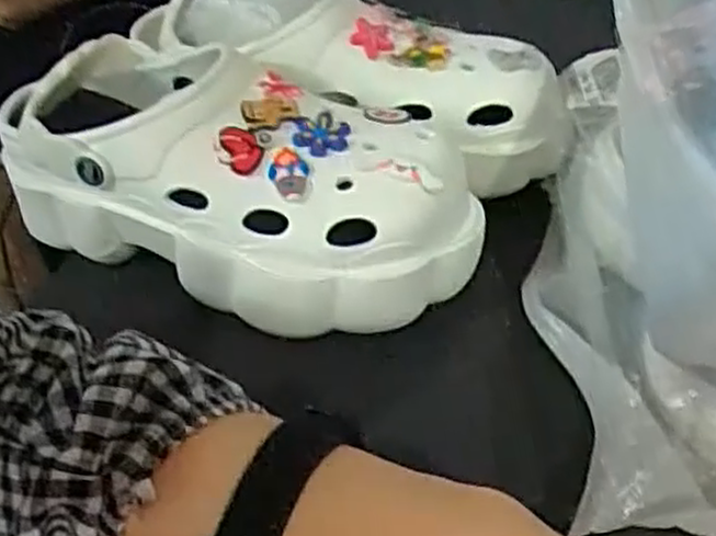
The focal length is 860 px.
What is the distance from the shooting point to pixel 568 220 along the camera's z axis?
463 mm

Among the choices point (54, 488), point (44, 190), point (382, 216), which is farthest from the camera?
point (44, 190)

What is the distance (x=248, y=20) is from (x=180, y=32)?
0.132 ft

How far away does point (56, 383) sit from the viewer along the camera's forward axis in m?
0.285

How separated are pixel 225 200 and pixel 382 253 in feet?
0.255

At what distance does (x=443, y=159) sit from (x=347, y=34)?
0.312ft

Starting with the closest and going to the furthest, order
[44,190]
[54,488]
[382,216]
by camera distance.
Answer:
1. [54,488]
2. [382,216]
3. [44,190]

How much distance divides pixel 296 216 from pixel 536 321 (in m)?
0.126

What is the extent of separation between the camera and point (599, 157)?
17.82 inches

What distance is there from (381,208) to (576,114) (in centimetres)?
13.1

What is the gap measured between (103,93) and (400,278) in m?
0.207

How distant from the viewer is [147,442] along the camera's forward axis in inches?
10.98

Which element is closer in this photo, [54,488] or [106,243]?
[54,488]

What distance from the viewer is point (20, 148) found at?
1.430 feet

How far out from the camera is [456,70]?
458 mm

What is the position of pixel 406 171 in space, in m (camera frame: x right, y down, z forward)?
(0.022, -0.045, 0.398)

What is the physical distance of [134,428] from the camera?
0.280 metres

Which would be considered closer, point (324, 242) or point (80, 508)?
point (80, 508)

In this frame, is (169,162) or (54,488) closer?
(54,488)

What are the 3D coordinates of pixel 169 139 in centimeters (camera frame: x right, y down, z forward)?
(-9.0, -6.1, 40.4)

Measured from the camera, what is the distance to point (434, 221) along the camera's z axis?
0.403 m

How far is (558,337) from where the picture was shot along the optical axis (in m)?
0.406

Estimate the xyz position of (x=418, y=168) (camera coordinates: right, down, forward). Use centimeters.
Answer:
(2.8, -4.6, 39.8)
